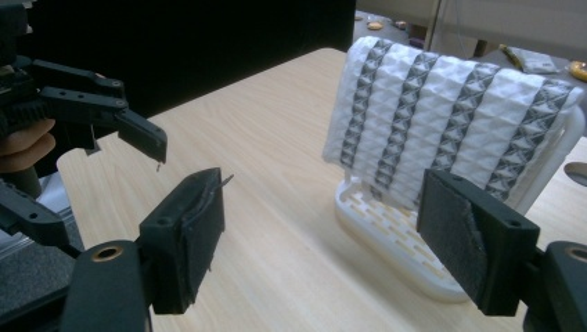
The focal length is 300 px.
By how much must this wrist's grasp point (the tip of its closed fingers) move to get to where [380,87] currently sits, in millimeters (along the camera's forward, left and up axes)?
(105, -54, 63)

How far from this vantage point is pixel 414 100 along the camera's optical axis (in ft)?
0.665

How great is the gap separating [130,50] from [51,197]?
2.362 feet

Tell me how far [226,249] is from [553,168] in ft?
0.927

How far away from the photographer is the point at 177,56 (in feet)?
3.774

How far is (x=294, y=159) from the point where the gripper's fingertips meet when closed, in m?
0.313

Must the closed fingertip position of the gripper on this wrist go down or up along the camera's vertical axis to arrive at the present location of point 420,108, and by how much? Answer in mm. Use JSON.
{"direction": "up", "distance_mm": 45}

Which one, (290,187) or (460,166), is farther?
(290,187)

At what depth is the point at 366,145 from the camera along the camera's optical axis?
243 millimetres

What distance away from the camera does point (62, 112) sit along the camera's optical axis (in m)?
0.196

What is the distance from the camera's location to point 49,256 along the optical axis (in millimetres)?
1169

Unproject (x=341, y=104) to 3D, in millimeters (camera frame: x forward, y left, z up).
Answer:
(246, -39, 50)

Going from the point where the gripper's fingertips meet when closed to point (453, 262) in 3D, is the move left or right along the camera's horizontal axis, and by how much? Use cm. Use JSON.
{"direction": "right", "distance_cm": 3.6}

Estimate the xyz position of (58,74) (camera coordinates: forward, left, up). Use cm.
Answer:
(20.2, 15.8, 6.2)

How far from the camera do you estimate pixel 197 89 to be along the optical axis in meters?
1.277

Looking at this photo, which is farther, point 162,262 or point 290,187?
point 290,187

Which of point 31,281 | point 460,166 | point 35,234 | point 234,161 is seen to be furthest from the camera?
point 31,281

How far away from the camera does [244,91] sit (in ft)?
1.905

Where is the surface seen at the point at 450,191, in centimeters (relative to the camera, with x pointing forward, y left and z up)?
(8.4, -4.4, -0.7)

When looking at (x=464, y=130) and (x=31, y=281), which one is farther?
(x=31, y=281)

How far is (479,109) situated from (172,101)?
123.4cm

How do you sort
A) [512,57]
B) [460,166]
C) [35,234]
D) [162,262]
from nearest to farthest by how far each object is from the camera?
[162,262] < [35,234] < [460,166] < [512,57]

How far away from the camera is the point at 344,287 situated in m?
0.285

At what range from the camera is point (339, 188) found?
348 mm

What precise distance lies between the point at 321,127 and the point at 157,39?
0.887 m

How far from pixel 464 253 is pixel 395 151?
158 mm

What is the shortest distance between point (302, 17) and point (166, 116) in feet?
3.877
